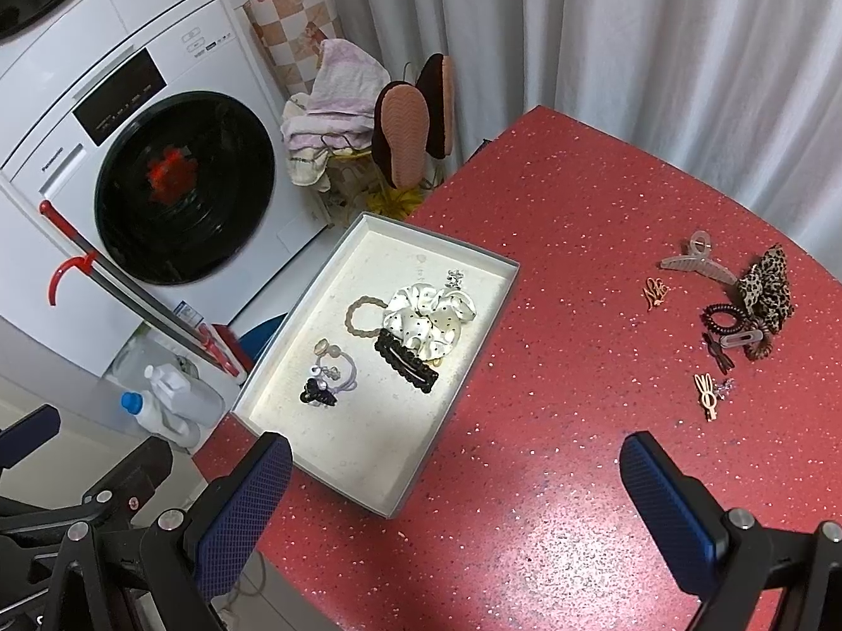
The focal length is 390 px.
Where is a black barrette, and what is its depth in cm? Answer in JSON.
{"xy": [406, 366], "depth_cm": 39.5}
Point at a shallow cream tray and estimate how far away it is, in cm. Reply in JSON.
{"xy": [318, 419], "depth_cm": 39.0}
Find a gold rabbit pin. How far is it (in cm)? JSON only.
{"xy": [707, 393], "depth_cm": 35.8}
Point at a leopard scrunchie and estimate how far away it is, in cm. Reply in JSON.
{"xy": [767, 287], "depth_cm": 37.3}
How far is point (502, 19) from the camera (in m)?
0.59
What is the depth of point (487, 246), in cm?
47.2
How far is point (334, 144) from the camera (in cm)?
70.9
